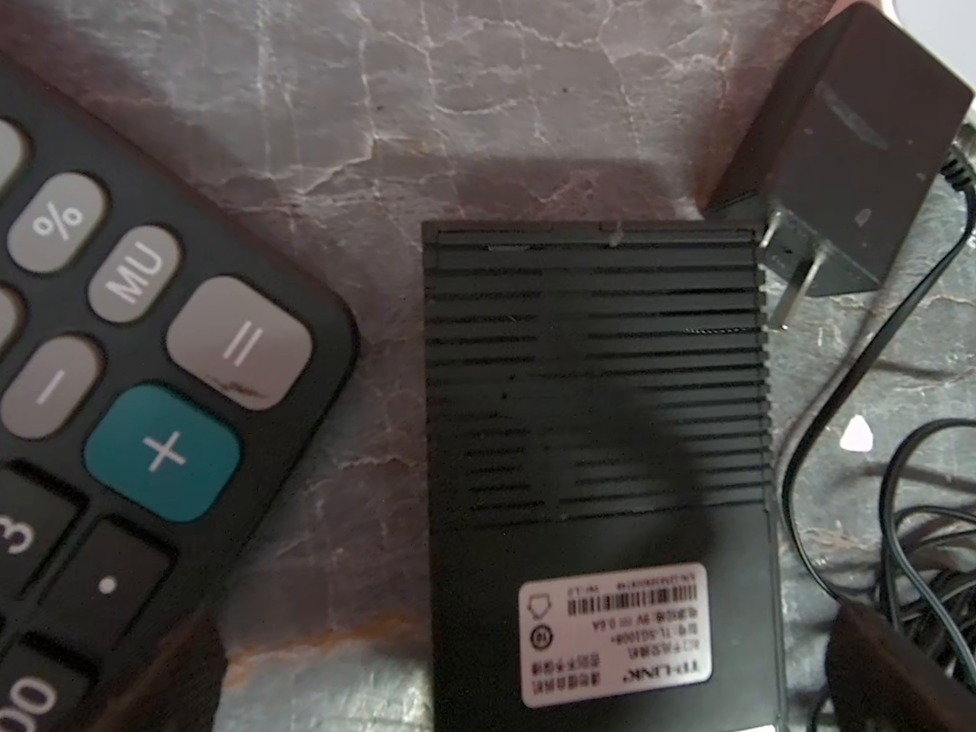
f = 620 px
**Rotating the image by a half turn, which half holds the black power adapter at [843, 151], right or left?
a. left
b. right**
a

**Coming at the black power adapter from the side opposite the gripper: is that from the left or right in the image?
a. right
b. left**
a

